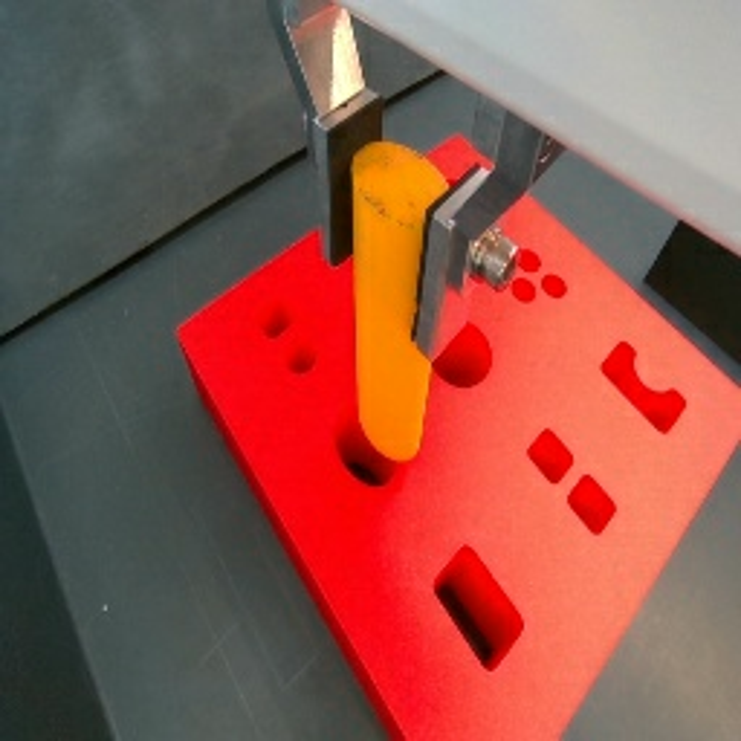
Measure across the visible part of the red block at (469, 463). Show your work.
Actual size: about 23.6 cm
Edge pixels: (297, 560), (686, 343)
Size in the image = sqrt((686 - 297)^2 + (560 - 343)^2) = 445 px
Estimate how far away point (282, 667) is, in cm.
22.7
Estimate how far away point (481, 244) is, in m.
0.108
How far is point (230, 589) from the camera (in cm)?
24.2
